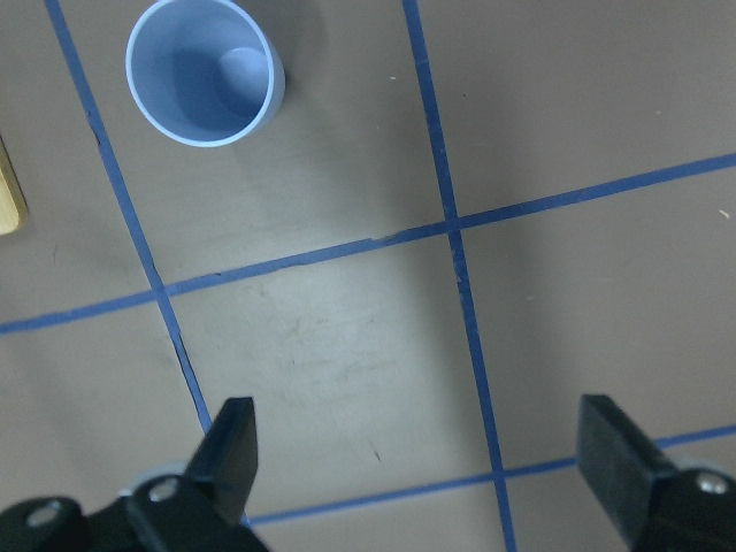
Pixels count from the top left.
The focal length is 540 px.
How far in front of the end effector tip, along its axis, is the cup?
About 9.1 inches.
Determine whether the cup is positioned to the right of the gripper in the frame. (Y/N)
N.
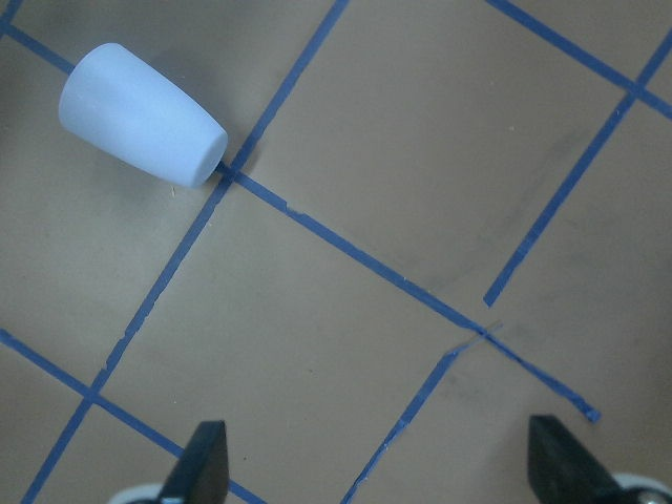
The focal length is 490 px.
How far in front of the end effector tip, along its axis, is the cup at pixel 118,104?
About 7.9 inches.
Determine whether the cup at pixel 118,104 is positioned to the right of the gripper in the frame. (Y/N)
N.
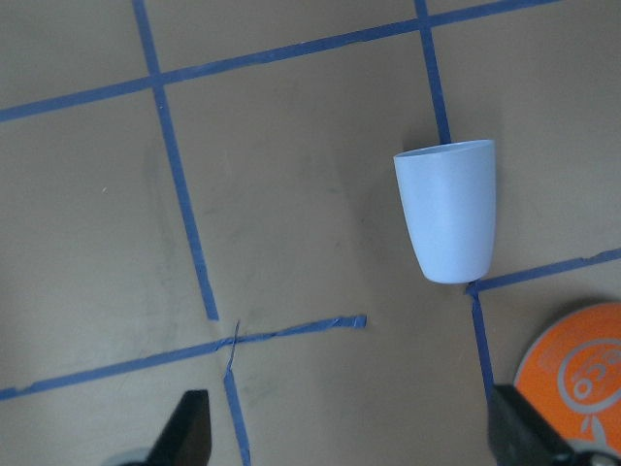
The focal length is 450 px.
How far in front of the end effector tip, along its axis, is the cup?
About 7.2 inches.
Determine whether the cup is positioned to the right of the gripper in the frame. (Y/N)
Y.
